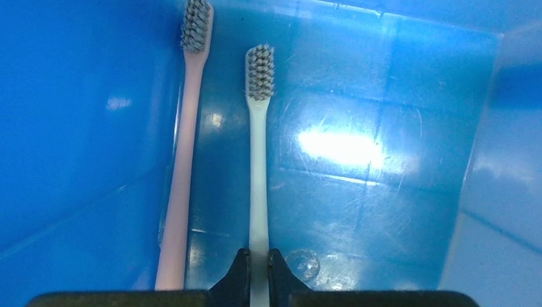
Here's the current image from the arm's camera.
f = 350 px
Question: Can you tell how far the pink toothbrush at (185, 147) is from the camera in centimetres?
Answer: approximately 14.2 cm

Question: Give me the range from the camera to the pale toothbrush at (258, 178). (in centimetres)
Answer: approximately 14.0 cm

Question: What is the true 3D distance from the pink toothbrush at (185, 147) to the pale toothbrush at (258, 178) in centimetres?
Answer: approximately 3.2 cm

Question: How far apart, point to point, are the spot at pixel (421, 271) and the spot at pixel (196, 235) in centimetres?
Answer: approximately 10.3 cm

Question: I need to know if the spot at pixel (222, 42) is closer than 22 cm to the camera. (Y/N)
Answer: Y

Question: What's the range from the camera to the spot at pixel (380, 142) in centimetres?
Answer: approximately 15.2 cm

